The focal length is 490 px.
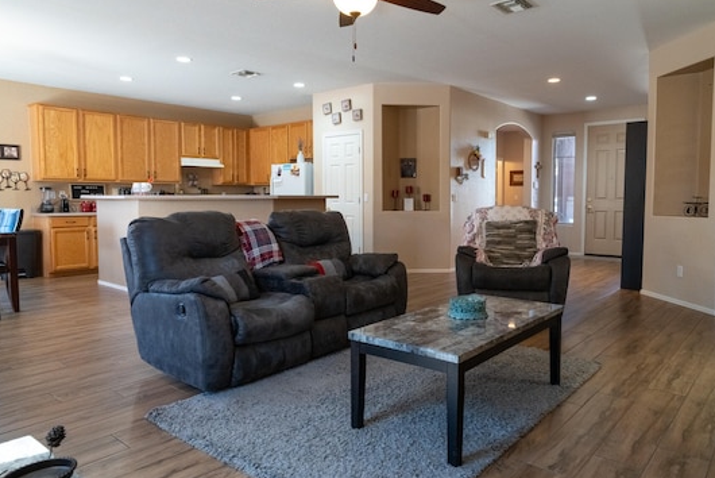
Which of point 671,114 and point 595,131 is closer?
point 671,114

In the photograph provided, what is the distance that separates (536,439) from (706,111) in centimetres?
462

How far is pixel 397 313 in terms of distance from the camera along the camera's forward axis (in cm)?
396

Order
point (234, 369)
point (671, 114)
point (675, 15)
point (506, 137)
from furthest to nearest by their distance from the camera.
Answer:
point (506, 137)
point (671, 114)
point (675, 15)
point (234, 369)

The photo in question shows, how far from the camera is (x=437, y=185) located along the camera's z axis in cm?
715

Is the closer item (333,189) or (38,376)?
(38,376)

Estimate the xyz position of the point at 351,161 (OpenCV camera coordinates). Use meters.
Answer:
(-0.08, -1.15, 7.27)

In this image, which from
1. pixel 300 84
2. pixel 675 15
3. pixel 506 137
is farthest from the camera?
pixel 506 137

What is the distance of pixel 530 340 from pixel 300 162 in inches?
199

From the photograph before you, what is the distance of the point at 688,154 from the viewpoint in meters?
5.19

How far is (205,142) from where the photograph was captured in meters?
8.94

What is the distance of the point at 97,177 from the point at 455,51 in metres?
5.61

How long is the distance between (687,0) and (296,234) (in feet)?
11.9

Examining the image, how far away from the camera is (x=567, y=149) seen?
9338 mm

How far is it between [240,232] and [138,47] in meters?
2.91

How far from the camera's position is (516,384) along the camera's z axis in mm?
2845

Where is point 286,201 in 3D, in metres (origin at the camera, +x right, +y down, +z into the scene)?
(-0.85, -0.45, 6.03)

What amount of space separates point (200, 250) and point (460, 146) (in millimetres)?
4854

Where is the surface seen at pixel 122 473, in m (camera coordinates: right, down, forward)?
(-0.93, 0.93, 2.01)

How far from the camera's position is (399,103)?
6.95 metres

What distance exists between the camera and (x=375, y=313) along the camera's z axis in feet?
12.3

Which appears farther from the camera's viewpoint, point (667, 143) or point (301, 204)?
point (301, 204)

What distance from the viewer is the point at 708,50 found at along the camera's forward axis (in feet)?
14.5
